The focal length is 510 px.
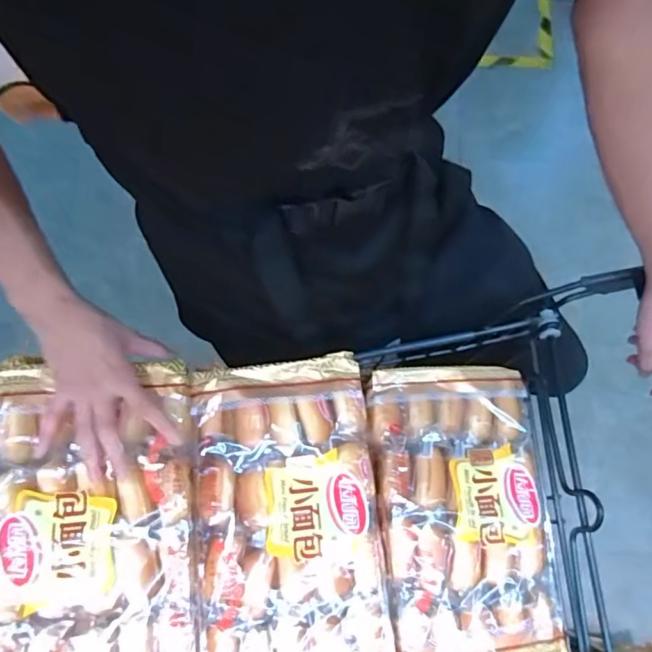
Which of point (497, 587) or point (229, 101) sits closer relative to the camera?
point (229, 101)

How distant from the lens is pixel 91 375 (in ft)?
1.62

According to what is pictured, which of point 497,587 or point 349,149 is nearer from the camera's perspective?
point 349,149

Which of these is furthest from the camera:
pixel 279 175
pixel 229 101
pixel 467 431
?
pixel 467 431

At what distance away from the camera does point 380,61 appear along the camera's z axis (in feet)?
0.95

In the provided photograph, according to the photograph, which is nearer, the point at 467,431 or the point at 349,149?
the point at 349,149

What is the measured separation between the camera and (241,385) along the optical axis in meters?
0.56

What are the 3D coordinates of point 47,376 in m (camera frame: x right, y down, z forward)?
(-0.278, 0.059, 0.535)

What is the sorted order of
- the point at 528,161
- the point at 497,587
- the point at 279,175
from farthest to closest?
the point at 528,161
the point at 497,587
the point at 279,175

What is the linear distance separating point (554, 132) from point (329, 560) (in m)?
1.49

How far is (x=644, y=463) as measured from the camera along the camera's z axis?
140.0 cm

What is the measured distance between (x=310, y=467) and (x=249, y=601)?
0.14 m

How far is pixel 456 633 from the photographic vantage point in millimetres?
467

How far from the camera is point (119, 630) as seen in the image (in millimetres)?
453

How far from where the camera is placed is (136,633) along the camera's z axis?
1.490ft

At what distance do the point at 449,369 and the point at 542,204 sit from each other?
1.16 metres

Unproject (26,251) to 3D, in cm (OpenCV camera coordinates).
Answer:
(-24.8, -5.4, 46.5)

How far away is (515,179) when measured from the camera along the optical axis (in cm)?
154.4

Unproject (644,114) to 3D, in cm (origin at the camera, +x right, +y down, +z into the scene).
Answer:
(24.7, -15.6, 40.8)

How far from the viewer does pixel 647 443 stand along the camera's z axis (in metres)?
1.42

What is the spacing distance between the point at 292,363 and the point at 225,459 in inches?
4.94

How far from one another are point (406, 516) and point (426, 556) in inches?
1.84

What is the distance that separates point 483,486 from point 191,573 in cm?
31.8
